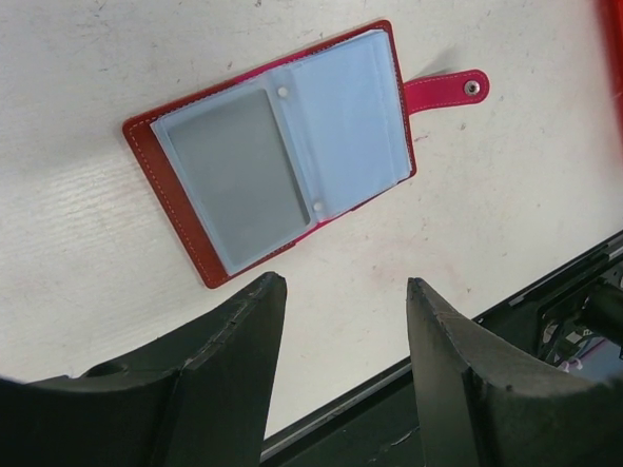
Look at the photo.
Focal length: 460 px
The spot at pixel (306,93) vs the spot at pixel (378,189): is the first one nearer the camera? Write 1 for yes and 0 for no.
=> 1
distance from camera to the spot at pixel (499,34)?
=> 311 mm
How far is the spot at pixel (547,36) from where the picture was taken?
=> 337 mm
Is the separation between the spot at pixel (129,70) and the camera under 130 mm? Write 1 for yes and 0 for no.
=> 0
